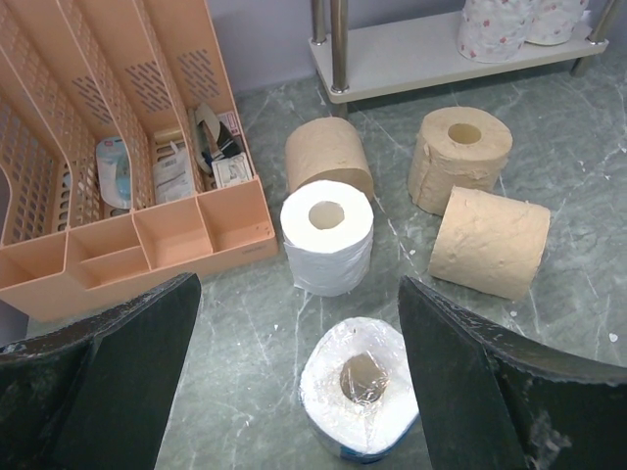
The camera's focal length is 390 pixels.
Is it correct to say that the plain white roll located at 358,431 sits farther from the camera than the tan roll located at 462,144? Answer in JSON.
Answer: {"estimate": "no"}
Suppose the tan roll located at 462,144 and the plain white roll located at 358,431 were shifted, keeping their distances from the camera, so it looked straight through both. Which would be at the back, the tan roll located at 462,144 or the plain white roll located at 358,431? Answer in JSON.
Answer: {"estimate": "the tan roll"}
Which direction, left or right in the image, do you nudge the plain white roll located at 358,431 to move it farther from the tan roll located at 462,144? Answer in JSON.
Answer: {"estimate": "left"}
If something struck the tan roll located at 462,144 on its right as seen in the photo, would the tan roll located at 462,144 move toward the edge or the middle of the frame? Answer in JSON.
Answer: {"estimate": "the middle"}
